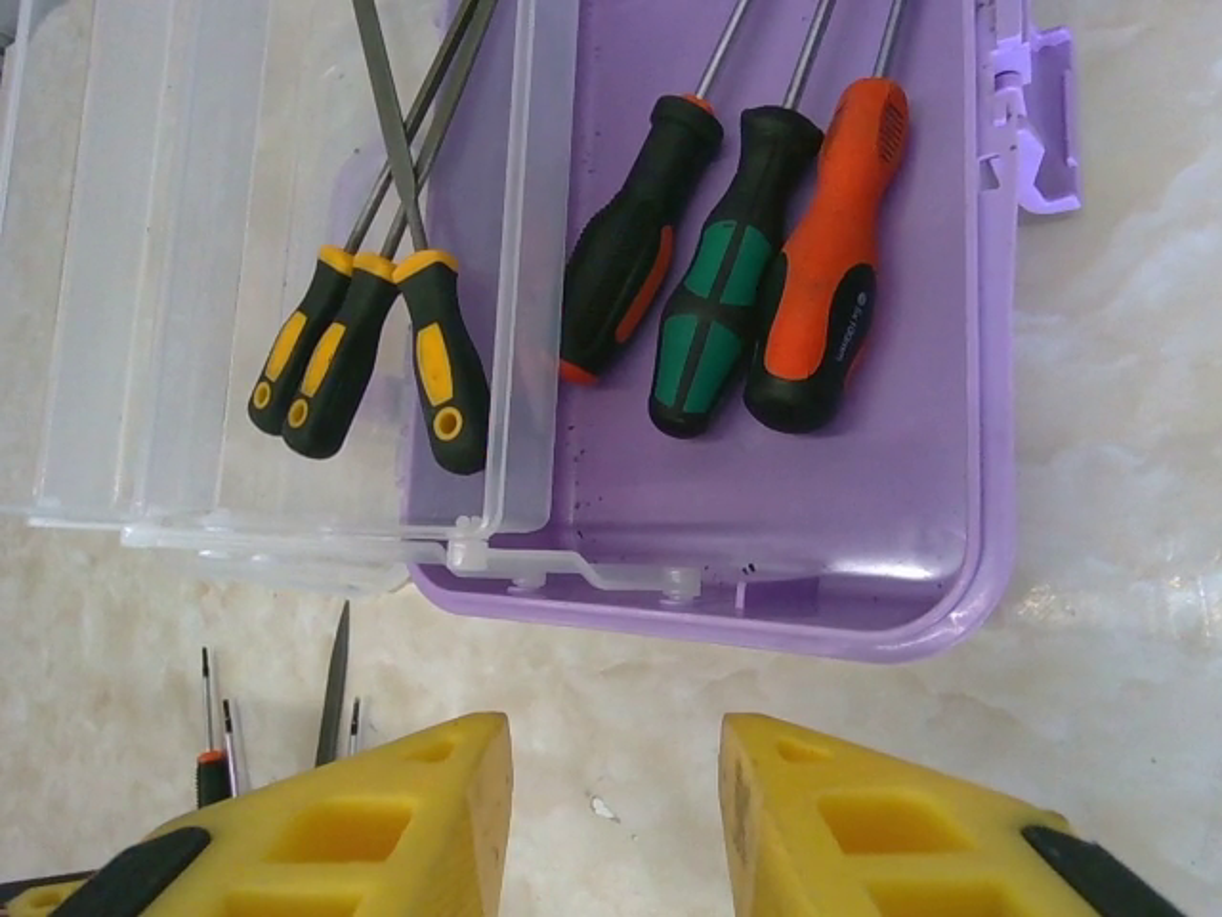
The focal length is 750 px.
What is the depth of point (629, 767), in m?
0.246
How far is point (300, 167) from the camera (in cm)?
38.3
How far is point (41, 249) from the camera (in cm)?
54.7
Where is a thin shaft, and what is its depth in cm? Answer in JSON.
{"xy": [795, 90], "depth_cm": 22.8}
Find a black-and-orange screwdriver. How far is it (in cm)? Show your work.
Position in the image: (821, 287)
Edges: (793, 431), (860, 80)
Size in pixels = √((860 - 793)² + (431 - 80)²) = 357 px
True size ≈ 10.0 cm
Distance from the camera = focal length × true size / size in pixels = 750 × 10.0 / 357 = 21.0 cm
